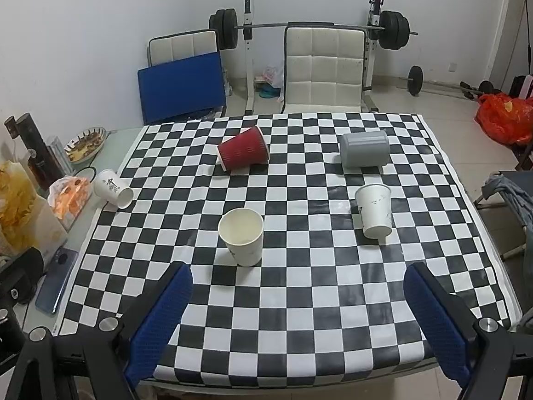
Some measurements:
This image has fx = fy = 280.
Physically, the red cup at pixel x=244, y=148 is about 4.4 inches in length.
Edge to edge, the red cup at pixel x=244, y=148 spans 3.1 inches.
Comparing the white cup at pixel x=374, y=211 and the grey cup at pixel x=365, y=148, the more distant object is the grey cup.
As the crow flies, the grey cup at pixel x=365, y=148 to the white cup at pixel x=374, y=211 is 6.7 inches.
